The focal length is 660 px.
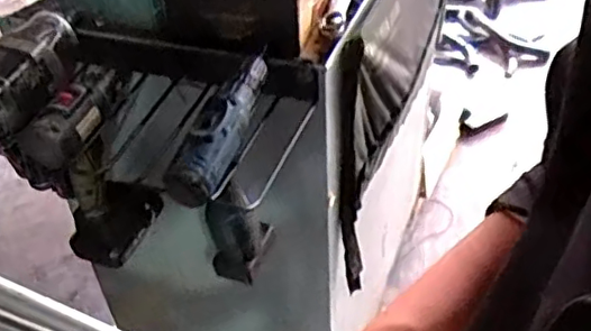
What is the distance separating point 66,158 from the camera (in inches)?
28.00

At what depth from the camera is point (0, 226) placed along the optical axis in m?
1.97

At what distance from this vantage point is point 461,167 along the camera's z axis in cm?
201.7

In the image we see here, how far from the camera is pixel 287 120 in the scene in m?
0.77

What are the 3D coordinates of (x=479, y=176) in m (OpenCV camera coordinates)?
(0.558, 0.034, 2.043)

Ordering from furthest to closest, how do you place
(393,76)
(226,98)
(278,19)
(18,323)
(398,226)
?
(398,226)
(393,76)
(278,19)
(226,98)
(18,323)

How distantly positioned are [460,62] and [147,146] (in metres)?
1.87

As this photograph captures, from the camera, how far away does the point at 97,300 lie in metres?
1.72

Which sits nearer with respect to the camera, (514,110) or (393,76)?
(393,76)

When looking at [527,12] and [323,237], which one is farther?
[527,12]

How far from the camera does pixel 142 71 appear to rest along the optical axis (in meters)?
0.83

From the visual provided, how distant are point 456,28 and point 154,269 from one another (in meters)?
1.93

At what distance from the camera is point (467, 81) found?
2.39 meters

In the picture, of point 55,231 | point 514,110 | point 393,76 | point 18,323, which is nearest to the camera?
point 18,323

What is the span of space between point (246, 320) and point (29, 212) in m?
1.12

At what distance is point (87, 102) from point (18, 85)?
7.8 cm

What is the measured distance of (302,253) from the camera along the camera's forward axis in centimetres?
103.7

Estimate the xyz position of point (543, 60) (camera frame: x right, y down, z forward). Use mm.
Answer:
(918, -392, 2508)

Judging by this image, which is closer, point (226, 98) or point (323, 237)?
point (226, 98)

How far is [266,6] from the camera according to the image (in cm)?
74.8

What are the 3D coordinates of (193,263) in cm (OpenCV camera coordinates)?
(-16.1, 15.4, 104.0)

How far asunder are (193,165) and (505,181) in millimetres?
1606

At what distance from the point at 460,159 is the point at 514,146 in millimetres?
211
